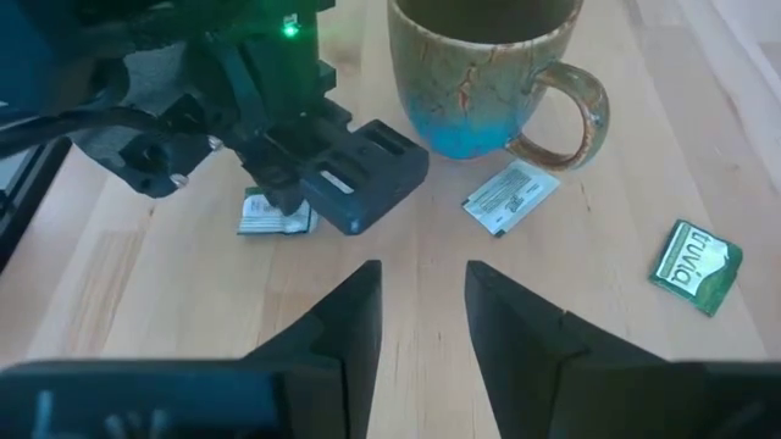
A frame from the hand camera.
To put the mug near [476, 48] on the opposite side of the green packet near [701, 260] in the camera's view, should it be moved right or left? right
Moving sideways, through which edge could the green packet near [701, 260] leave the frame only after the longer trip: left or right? left
